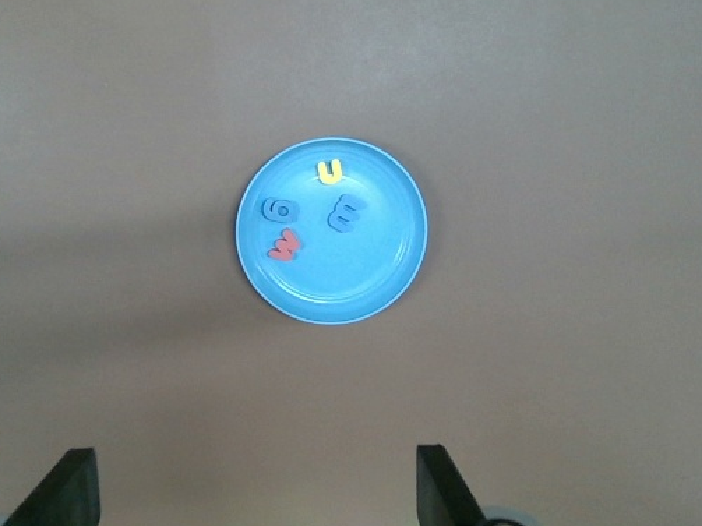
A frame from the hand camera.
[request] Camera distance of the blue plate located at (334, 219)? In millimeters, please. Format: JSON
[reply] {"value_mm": 567}
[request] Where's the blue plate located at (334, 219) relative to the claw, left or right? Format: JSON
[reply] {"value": "right"}
